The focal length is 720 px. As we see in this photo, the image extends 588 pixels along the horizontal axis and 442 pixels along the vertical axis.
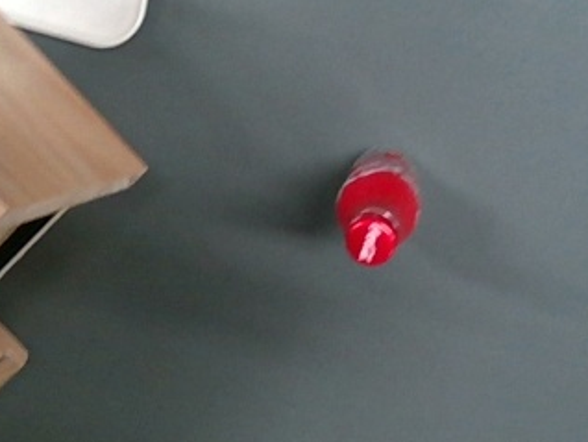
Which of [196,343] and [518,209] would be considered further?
[196,343]

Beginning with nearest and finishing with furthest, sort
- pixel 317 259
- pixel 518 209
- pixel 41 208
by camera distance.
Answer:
pixel 41 208, pixel 518 209, pixel 317 259

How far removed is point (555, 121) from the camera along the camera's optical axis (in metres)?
0.522

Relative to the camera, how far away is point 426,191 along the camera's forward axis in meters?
0.550

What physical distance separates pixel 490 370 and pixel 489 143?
18.8 cm

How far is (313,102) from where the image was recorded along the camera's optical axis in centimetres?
54.7

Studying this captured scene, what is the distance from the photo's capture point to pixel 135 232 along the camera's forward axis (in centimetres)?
59.6

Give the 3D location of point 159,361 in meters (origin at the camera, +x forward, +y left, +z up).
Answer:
(0.622, 0.115, -0.121)

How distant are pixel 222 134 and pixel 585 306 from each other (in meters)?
0.317

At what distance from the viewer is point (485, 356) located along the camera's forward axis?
57.5cm

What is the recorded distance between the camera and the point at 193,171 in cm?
57.5

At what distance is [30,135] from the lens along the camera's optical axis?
332mm

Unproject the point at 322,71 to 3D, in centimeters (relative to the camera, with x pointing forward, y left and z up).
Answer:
(54.0, -2.2, 11.4)

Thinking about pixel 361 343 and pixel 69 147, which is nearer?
pixel 69 147

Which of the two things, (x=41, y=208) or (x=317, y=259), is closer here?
(x=41, y=208)

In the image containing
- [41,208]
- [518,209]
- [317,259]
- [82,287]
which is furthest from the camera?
[82,287]

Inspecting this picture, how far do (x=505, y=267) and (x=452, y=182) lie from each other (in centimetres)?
8.1

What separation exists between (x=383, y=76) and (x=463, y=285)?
177 millimetres

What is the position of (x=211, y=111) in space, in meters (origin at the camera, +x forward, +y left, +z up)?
(0.561, 0.063, 0.085)

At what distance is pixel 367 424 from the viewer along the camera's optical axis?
606 mm

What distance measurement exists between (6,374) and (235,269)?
8.23 inches

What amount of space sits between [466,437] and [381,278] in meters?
0.158

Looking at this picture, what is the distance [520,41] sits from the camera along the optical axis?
1.681 feet
